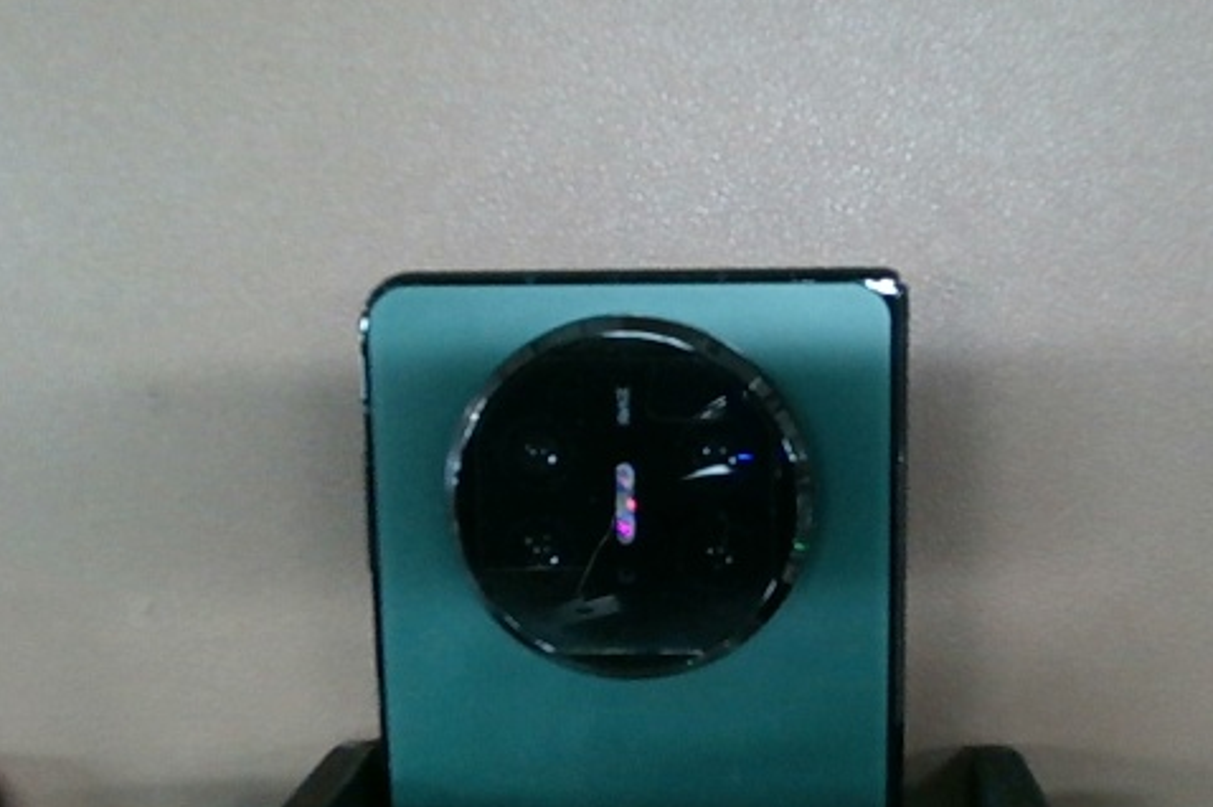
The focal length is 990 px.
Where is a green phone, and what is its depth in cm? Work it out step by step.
Pixel: (638, 645)
Opposite edges: (379, 633), (899, 633)
Apparent size = 899 - 379 = 520 px
Physical size ≈ 6.8 cm
Depth = focal length * physical size / apparent size = 990 * 6.8 / 520 = 12.9 cm
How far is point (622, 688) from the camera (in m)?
0.129
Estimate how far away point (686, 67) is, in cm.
13.3
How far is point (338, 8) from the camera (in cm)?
13.3
